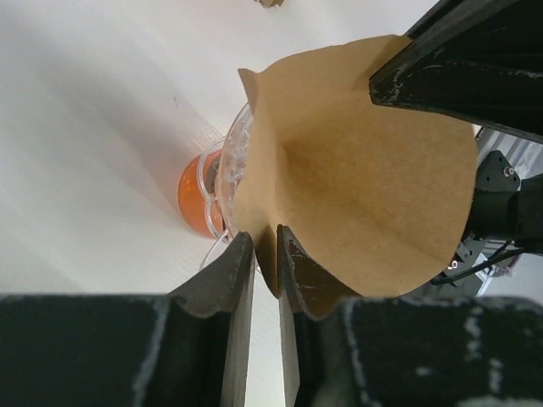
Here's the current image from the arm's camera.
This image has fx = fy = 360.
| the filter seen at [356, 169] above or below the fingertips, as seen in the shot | above |
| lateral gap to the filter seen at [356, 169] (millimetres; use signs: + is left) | -45 |
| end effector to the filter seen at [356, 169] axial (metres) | 0.039 |
